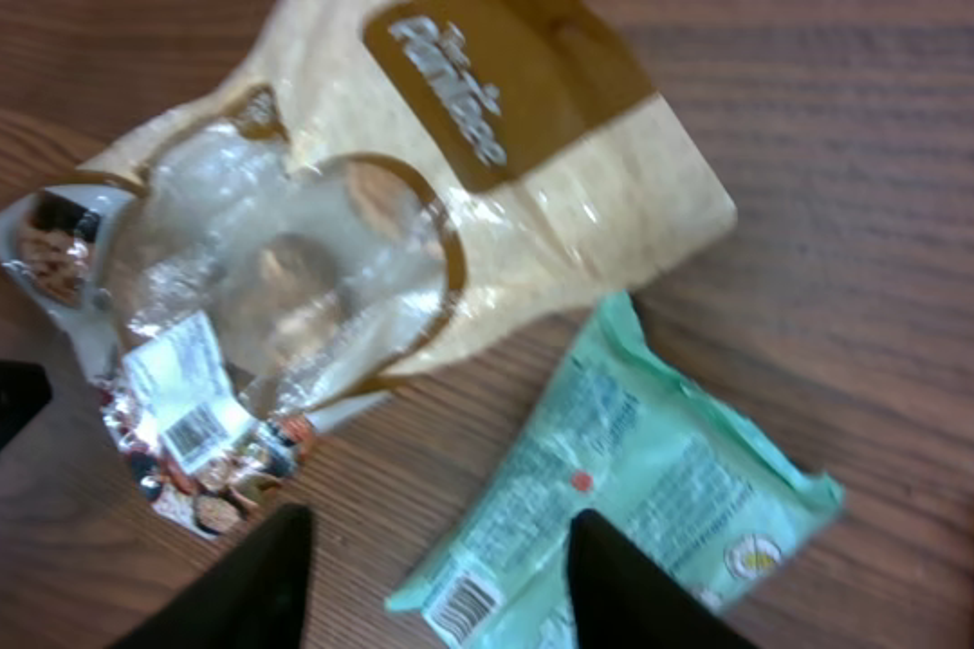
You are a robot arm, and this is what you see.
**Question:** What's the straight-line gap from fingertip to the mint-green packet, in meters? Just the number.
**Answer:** 0.078

